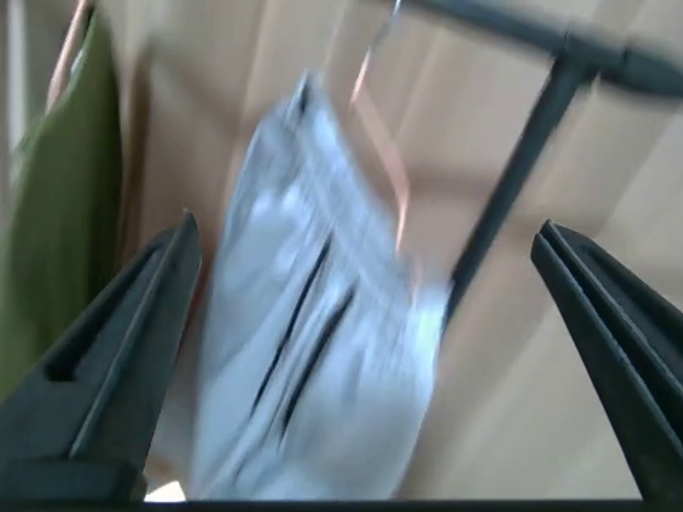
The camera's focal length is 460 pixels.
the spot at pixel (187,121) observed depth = 55.5cm
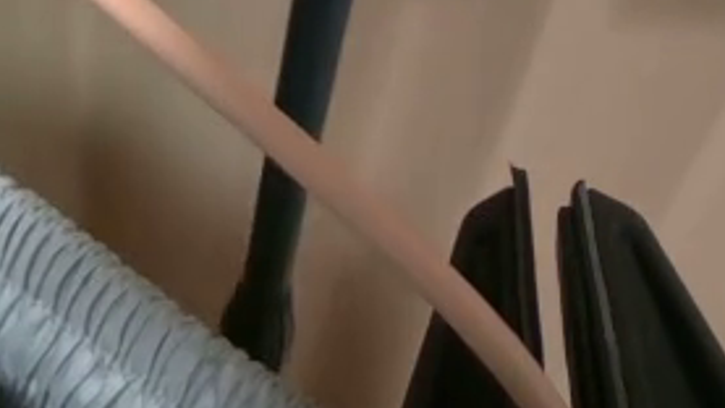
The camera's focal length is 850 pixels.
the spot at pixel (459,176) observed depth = 70.7cm
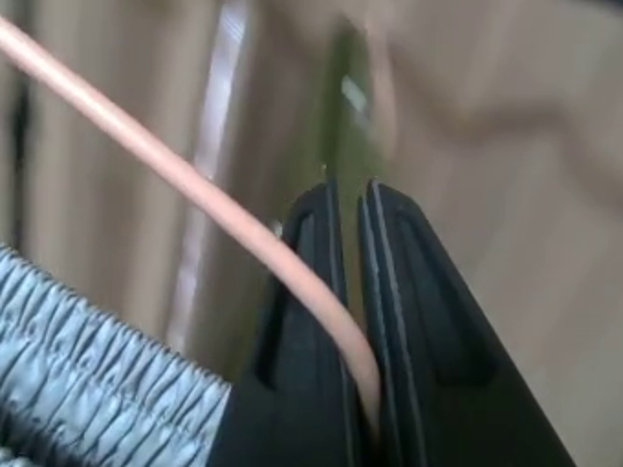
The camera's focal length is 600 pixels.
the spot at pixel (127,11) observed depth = 62.9cm
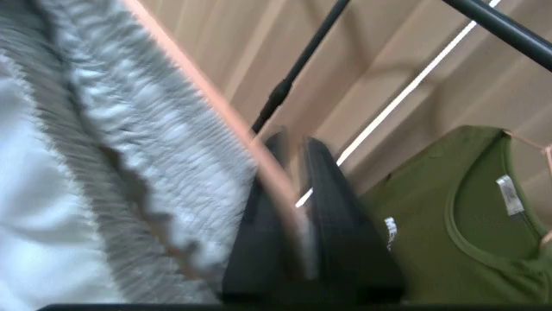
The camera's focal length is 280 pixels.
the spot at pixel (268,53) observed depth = 70.8cm
